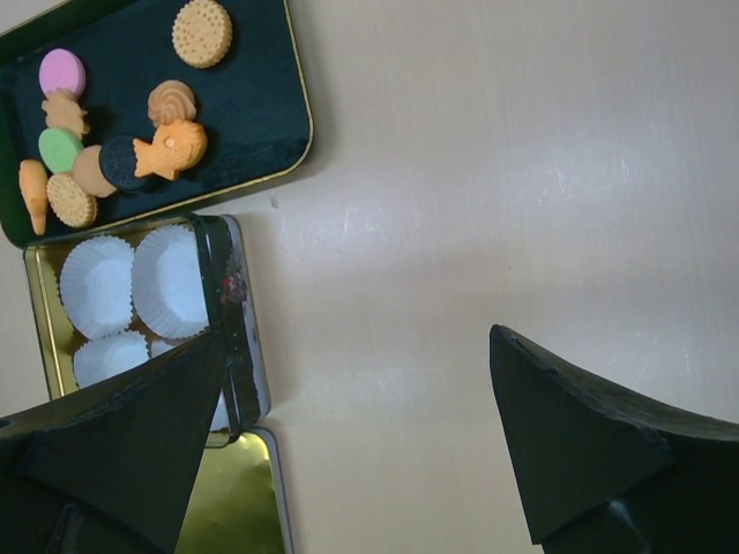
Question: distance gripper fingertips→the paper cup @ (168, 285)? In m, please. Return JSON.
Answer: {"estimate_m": 0.284}

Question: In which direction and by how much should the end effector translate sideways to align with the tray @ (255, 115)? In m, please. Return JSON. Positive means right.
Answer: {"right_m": -0.082}

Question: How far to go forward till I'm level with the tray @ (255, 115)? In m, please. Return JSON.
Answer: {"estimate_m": 0.239}

